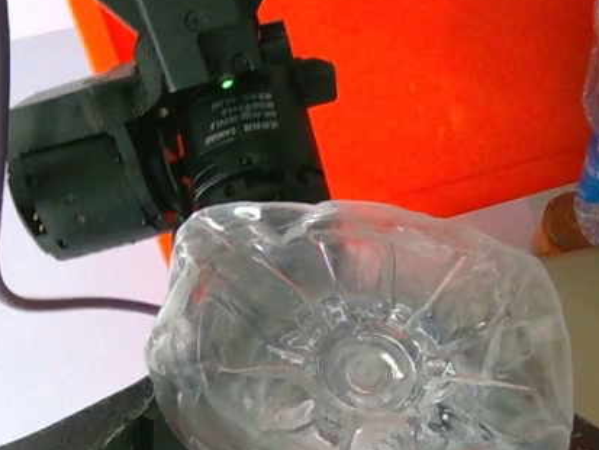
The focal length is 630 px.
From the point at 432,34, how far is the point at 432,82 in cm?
3.4

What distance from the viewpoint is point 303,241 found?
0.093 m

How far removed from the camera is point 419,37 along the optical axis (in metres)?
0.456

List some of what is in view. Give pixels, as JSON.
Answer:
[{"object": "clear crushed bottle", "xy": [361, 385]}]

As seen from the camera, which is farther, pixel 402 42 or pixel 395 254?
pixel 402 42

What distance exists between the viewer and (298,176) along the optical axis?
0.833ft

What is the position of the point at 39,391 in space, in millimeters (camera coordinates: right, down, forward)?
(-309, 201, 777)

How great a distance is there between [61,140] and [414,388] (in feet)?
0.697

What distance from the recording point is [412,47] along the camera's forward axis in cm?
45.8

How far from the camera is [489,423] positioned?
83mm

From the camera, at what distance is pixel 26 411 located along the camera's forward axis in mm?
771

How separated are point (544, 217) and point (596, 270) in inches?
3.52

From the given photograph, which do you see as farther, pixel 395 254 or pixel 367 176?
pixel 367 176

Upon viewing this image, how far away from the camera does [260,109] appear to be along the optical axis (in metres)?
0.254

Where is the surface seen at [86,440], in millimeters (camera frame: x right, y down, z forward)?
(-28, 29, 85)

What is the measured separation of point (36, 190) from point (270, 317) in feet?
0.648

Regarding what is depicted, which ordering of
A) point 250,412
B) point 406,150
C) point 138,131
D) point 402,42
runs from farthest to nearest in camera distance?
1. point 406,150
2. point 402,42
3. point 138,131
4. point 250,412

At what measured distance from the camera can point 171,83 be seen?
0.766 ft
